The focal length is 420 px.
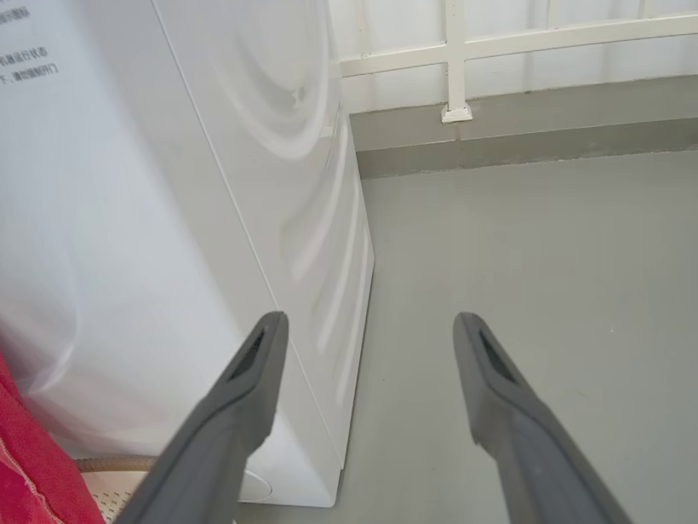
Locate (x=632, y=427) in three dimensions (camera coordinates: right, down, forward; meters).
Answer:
(0.316, 0.185, 0.455)

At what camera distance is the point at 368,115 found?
3.611 ft

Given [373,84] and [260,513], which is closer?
[260,513]

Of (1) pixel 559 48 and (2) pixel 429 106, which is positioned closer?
(1) pixel 559 48

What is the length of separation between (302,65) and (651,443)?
1.756ft

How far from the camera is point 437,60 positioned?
91.8 centimetres

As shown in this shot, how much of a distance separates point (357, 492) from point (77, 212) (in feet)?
1.33

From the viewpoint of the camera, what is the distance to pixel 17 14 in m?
0.15

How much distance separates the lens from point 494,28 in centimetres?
92.2

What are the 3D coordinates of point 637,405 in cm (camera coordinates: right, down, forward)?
(33.4, 16.7, 47.1)

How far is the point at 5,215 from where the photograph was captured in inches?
9.71

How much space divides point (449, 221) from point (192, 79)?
657 mm

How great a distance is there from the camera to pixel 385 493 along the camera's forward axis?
0.46 m

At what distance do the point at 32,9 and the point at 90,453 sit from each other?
0.41 meters

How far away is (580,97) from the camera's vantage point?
98.1 cm

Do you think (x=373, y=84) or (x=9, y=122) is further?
(x=373, y=84)

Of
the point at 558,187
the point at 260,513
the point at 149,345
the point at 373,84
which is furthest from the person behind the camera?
the point at 373,84

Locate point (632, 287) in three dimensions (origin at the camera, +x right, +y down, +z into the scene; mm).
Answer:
(421, 38, 605)

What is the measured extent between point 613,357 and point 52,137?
60.8cm

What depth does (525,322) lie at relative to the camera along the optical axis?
1.953 feet

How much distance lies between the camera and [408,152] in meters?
0.95

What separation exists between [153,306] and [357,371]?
37.9 centimetres

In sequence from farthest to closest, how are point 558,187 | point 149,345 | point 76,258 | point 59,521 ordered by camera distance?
point 558,187
point 59,521
point 149,345
point 76,258
